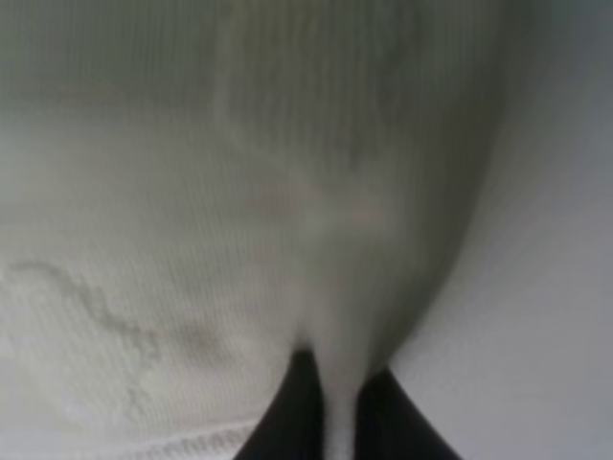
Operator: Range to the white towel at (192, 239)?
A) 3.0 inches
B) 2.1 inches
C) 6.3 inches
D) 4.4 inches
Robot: D
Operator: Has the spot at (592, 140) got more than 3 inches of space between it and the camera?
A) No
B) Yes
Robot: B
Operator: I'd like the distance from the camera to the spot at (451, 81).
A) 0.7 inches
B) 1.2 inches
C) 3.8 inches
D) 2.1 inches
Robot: C
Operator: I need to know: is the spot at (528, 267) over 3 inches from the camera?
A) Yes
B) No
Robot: A
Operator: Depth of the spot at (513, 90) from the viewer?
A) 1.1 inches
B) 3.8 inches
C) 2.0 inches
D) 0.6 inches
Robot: B
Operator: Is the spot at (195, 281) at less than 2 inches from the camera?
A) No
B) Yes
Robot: A
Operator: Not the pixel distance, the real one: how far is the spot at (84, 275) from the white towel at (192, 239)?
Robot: 0.9 inches.
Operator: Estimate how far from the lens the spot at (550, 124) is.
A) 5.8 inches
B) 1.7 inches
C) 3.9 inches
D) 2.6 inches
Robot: C
